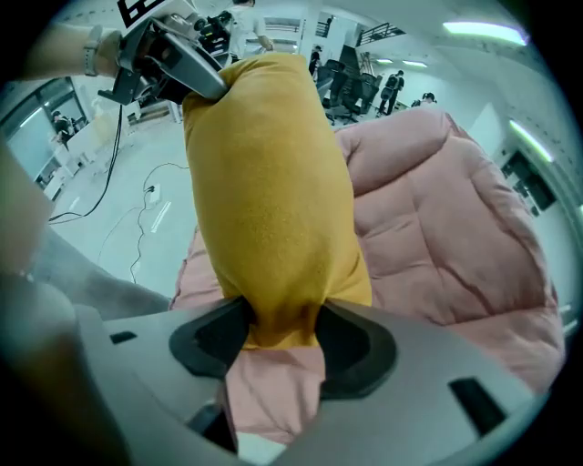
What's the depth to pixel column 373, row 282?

Roughly 25.1 centimeters.

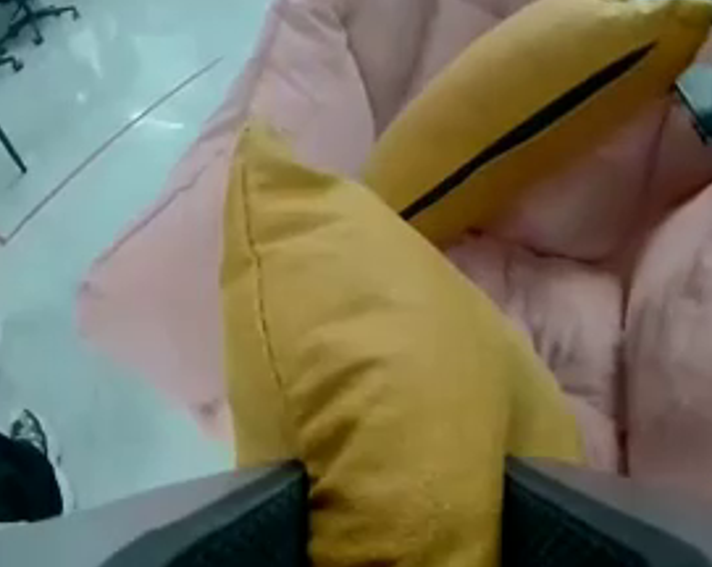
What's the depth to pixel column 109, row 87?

Roughly 159.0 centimeters.

